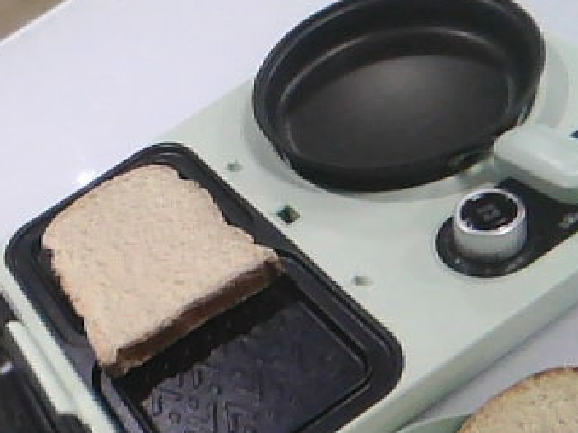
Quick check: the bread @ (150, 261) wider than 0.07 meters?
Yes
